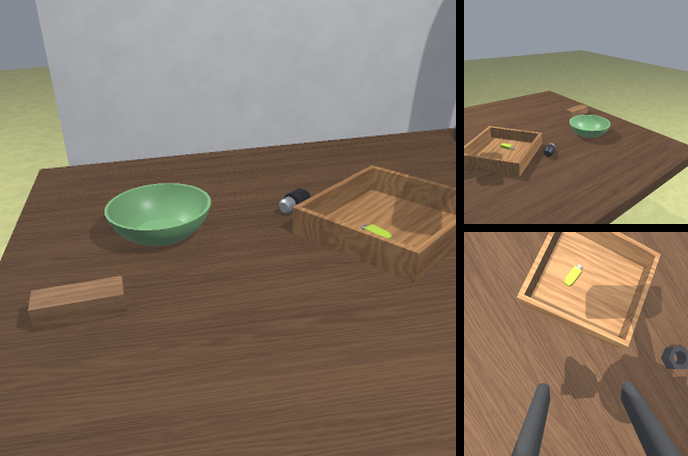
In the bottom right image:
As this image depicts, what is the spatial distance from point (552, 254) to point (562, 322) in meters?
0.101

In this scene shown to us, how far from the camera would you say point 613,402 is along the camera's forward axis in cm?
21.8

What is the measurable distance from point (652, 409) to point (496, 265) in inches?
11.76

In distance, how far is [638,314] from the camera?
0.203 m

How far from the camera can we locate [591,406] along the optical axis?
0.699 feet

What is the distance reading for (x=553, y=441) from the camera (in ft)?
0.659

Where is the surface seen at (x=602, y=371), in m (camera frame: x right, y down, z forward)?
(0.038, 0.039, 0.220)

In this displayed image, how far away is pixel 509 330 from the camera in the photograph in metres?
0.206

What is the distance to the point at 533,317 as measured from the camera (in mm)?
213

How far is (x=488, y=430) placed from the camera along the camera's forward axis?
0.191m

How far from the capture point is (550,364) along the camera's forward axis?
21.0 centimetres

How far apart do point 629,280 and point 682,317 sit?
0.106 m

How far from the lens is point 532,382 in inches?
8.04

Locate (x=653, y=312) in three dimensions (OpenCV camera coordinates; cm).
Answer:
(12.2, -5.0, 24.3)

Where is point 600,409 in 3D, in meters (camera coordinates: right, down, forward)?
(0.033, 0.090, 0.215)

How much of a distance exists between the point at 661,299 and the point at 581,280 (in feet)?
0.431

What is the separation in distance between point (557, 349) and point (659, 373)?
0.158 m

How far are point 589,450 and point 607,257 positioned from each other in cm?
27.6
